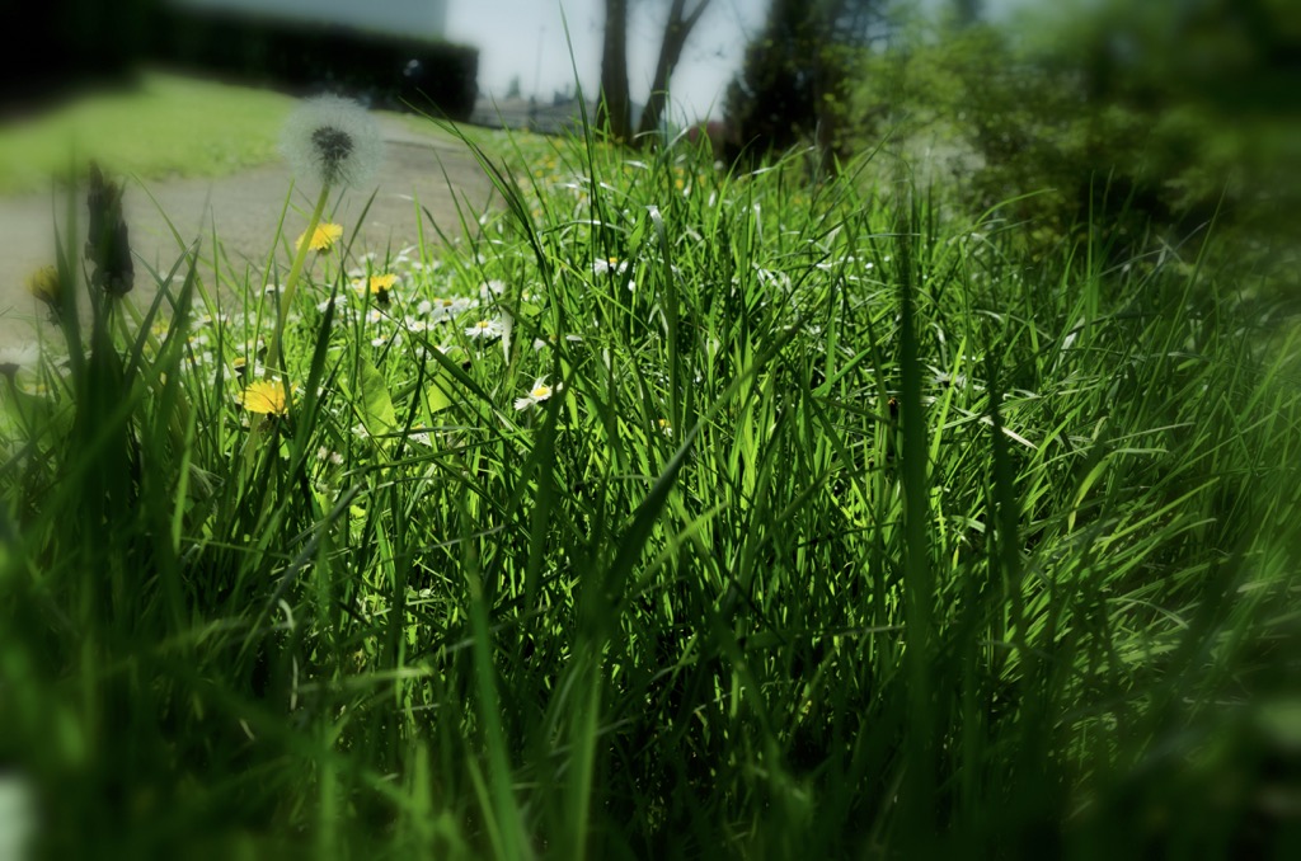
<question>How far into the scene is the white dandelion seed, counting from the camera? Use inches.</question>
<answer>26.4 in</answer>
<question>what is distance of pixel (1295, 723) to the camera
Use inches.</question>
<answer>14.6 in</answer>
<question>depth of pixel (520, 701)
Use inches.</question>
<answer>20.7 in</answer>
